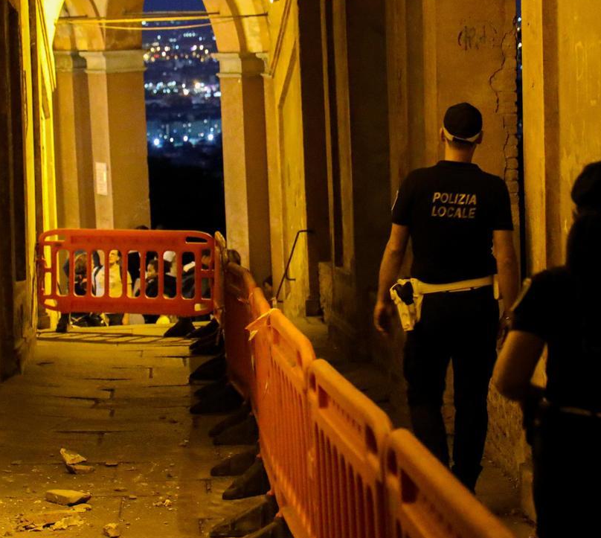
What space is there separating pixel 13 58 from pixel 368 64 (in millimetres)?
3248

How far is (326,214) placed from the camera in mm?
12291

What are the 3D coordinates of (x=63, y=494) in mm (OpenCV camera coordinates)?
(-1330, 1265, 6846)

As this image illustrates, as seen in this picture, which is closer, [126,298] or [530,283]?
[530,283]

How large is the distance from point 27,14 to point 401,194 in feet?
25.7

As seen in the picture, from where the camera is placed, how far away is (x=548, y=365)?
10.8 feet

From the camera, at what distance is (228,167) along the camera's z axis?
21727 mm

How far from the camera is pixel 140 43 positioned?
23226 millimetres

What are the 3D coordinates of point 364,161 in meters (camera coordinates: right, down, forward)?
(0.51, -0.85, 9.71)

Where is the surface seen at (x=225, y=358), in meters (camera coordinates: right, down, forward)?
(-0.63, 0.76, 10.33)

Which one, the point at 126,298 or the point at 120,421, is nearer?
the point at 120,421

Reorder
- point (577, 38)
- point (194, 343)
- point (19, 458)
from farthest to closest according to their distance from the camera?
point (194, 343) → point (19, 458) → point (577, 38)

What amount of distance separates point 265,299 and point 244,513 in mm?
1520

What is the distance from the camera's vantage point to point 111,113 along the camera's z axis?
22.7 metres

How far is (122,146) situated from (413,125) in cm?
1606

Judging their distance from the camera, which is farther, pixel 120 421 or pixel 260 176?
pixel 260 176

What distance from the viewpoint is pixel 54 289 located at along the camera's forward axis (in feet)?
42.5

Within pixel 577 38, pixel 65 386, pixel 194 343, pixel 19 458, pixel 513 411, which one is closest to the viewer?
pixel 577 38

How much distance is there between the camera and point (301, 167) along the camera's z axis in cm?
1263

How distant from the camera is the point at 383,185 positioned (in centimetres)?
965

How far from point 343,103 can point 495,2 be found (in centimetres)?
335

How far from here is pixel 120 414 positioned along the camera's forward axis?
918 cm

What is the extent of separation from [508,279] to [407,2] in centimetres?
297
